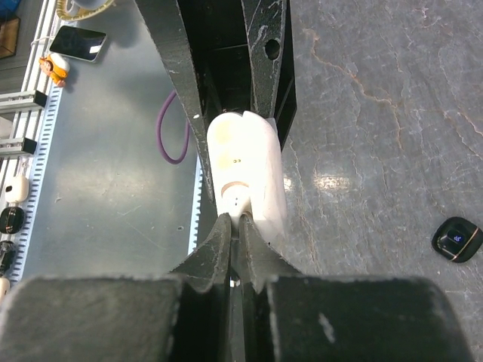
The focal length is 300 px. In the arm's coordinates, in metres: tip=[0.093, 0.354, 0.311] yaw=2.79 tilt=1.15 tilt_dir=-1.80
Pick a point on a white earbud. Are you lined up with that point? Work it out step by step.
White earbud: pixel (240, 202)
Spot straight below the gripper: (293, 249)
Offset right in the image ≈ 0.004 m
Offset up in the image ≈ 0.010 m
Image right, in the arm's axes = (cos(yaw), sin(yaw)) = (cos(2.79), sin(2.79)) = (-0.939, 0.344)
Image up, in the arm's axes = (-sin(yaw), cos(yaw)) = (-0.344, -0.939)
Move = offset right × image right + offset up × image up = 0.004 × (-0.939, 0.344) + 0.010 × (-0.344, -0.939) = (-0.007, -0.008) m
Goal = tip + move = (0.093, 0.354) + (-0.007, -0.008) = (0.086, 0.346) m
Distance to move = √((-0.007)² + (-0.008)²) = 0.011 m
Lined up (within 0.02 m)? 0.011 < 0.02, so yes
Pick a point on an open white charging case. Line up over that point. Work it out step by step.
Open white charging case: pixel (245, 166)
Spot straight below the gripper: (293, 249)
Offset right in the image ≈ 0.009 m (as if seen from straight overhead; perspective puts the point's pixel left of the landing spot)
Offset up in the image ≈ 0.026 m
Image right, in the arm's axes = (cos(yaw), sin(yaw)) = (cos(2.79), sin(2.79)) = (-0.939, 0.344)
Image up, in the arm's axes = (-sin(yaw), cos(yaw)) = (-0.344, -0.939)
Move = offset right × image right + offset up × image up = 0.009 × (-0.939, 0.344) + 0.026 × (-0.344, -0.939) = (-0.017, -0.021) m
Goal = tip + move = (0.093, 0.354) + (-0.017, -0.021) = (0.076, 0.333) m
Distance to move = √((-0.017)² + (-0.021)²) = 0.027 m
Lined up before the move (within 0.02 m)? 0.027 ≥ 0.02, so no
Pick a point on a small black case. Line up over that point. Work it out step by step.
Small black case: pixel (456, 238)
Spot straight below the gripper: (293, 249)
Offset right in the image ≈ 0.200 m
Offset up in the image ≈ 0.007 m
Image right, in the arm's axes = (cos(yaw), sin(yaw)) = (cos(2.79), sin(2.79)) = (-0.939, 0.344)
Image up, in the arm's axes = (-sin(yaw), cos(yaw)) = (-0.344, -0.939)
Move = offset right × image right + offset up × image up = 0.200 × (-0.939, 0.344) + 0.007 × (-0.344, -0.939) = (-0.190, 0.062) m
Goal = tip + move = (0.093, 0.354) + (-0.190, 0.062) = (-0.097, 0.416) m
Distance to move = √((-0.190)² + 0.062²) = 0.200 m
Lined up before the move (within 0.02 m)? 0.200 ≥ 0.02, so no
